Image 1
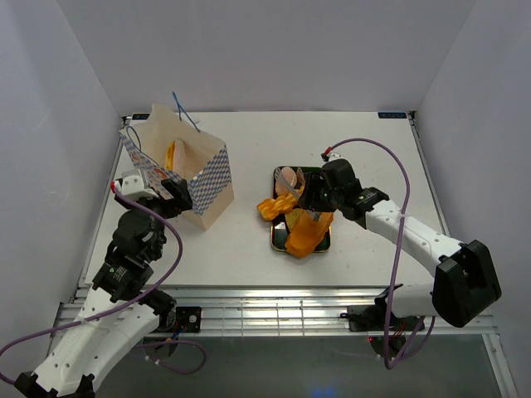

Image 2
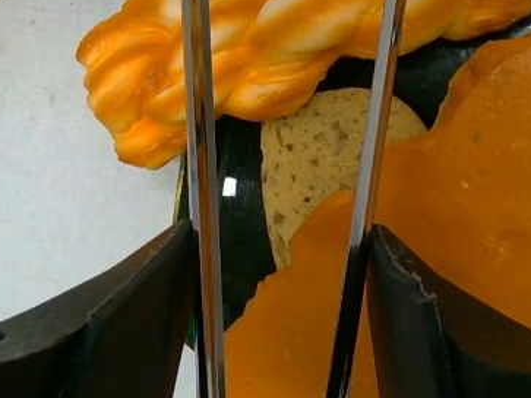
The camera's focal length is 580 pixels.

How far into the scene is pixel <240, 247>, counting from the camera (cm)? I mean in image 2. 29.1
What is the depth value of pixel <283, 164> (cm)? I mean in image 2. 24.7
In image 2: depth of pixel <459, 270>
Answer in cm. 18.5
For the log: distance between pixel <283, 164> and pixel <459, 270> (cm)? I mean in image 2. 9.2
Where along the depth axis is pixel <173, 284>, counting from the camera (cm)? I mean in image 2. 12.3
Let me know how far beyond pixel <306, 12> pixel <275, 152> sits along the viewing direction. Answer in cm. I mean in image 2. 4.4
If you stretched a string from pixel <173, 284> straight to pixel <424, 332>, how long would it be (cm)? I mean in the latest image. 6.0
